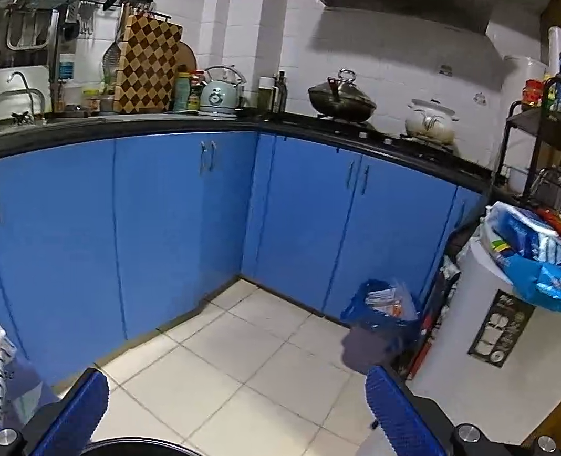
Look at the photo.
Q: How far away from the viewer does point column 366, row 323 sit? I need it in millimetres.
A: 1049
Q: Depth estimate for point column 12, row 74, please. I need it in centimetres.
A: 71.1
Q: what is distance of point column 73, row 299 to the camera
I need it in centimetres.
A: 74.3
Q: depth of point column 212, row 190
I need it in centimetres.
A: 117.6
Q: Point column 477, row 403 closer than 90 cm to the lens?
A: Yep.
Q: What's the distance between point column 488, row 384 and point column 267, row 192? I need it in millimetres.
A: 1129
